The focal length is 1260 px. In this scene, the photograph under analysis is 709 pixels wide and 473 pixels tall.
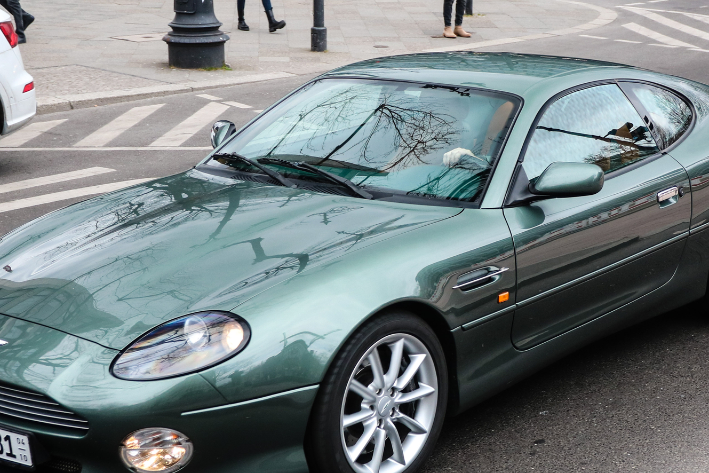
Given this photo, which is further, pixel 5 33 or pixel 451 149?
pixel 5 33

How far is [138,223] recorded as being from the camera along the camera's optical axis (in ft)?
15.5

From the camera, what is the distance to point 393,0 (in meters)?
23.1

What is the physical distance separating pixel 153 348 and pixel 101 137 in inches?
308

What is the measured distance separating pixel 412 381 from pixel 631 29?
1567cm

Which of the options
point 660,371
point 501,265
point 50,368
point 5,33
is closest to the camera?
point 50,368

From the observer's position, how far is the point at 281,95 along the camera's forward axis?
539 inches

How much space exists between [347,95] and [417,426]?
170 cm

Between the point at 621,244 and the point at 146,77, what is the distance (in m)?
10.1

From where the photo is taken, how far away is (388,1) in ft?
75.2

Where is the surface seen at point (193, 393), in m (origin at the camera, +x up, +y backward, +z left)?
(-0.47, -3.80, 0.48)

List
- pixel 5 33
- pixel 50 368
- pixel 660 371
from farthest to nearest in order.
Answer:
pixel 5 33 → pixel 660 371 → pixel 50 368

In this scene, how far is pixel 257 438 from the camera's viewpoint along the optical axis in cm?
390

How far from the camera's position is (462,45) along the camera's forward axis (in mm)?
17214

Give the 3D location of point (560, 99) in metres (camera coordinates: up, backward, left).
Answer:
(0.57, -5.27, -0.86)

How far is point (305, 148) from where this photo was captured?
17.2 ft

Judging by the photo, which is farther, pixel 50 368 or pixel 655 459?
pixel 655 459

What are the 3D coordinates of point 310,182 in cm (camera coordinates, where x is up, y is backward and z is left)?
(21, -499, 17)

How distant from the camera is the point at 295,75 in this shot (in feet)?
48.9

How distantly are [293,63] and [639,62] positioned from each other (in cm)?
427

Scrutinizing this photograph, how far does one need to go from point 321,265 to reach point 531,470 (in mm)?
1111

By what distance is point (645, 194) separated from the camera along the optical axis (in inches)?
210

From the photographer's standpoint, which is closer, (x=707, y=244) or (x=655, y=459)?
(x=655, y=459)
